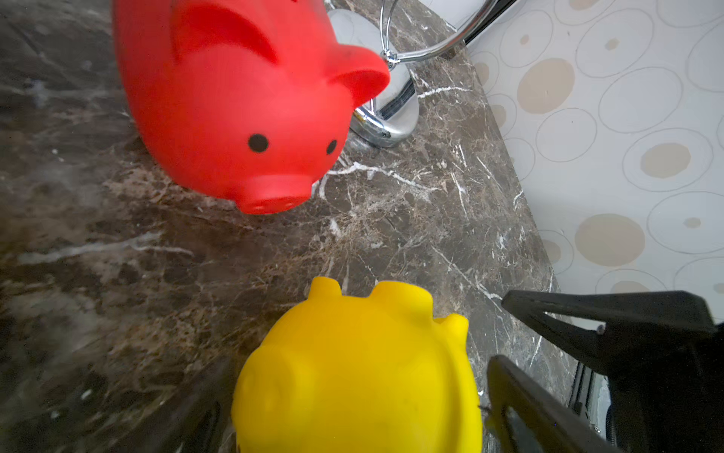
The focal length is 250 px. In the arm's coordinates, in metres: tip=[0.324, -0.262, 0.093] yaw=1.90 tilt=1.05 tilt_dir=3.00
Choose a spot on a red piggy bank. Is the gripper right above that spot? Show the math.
Red piggy bank: at (245, 83)
Spot straight below the gripper: (359, 369)
Error right in the image ~ -0.060 m
Error up in the image ~ 0.085 m
Image right, in the arm's axes = (cos(yaw), sin(yaw)) = (cos(1.90), sin(1.90)) = (-0.323, 0.946)
Image up, in the arm's axes = (-sin(yaw), cos(yaw)) = (-0.946, -0.323)
Move = error right * image right + error up * image up = -0.060 * (-0.323, 0.946) + 0.085 * (-0.946, -0.323) = (-0.061, -0.084) m
New position = tip + move = (0.324, -0.262) + (-0.061, -0.084) = (0.263, -0.346) m
Length of the move = sqrt((-0.061)**2 + (-0.084)**2) = 0.104 m
Lined up (within 0.02 m)? 0.104 >= 0.02, so no
